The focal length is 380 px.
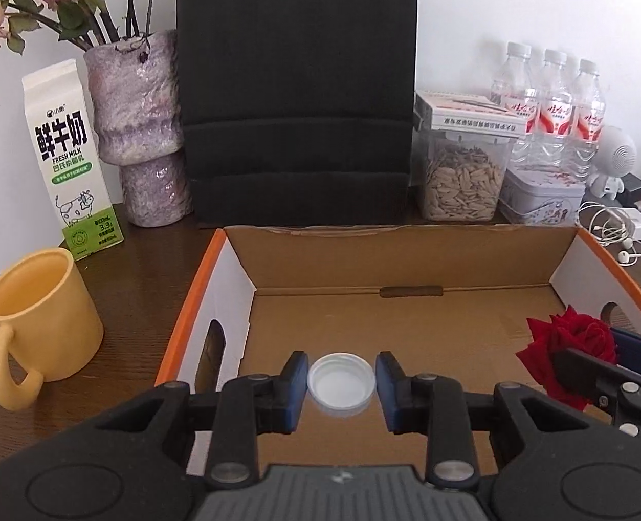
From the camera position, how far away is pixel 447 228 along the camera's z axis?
11.87 inches

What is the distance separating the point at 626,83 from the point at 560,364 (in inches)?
23.29

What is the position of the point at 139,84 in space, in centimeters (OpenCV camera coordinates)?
(-19.9, -19.1, 35.2)

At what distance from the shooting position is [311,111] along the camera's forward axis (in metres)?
0.386

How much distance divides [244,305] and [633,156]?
59.5cm

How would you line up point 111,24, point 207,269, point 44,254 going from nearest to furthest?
point 207,269, point 44,254, point 111,24

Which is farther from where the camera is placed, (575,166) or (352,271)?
(575,166)

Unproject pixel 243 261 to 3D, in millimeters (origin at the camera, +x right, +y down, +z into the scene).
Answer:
(-66, 1, 323)

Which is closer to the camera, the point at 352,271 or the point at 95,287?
the point at 352,271

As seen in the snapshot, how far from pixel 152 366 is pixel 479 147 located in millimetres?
393

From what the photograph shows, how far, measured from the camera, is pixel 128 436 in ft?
0.214

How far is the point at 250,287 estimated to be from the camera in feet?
1.106

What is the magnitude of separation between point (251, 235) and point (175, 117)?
0.680 ft

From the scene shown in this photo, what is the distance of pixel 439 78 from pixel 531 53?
0.142 m

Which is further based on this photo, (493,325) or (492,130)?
(492,130)

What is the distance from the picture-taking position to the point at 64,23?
297mm

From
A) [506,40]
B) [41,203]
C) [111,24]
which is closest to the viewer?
[111,24]

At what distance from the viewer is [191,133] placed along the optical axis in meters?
0.397

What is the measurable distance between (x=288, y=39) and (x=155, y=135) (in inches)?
7.17

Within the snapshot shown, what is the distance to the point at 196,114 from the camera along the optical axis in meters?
0.387

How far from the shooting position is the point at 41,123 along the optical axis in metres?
0.311

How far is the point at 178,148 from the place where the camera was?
41.4 cm

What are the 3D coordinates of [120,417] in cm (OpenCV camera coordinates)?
(-4.8, 3.7, 7.7)
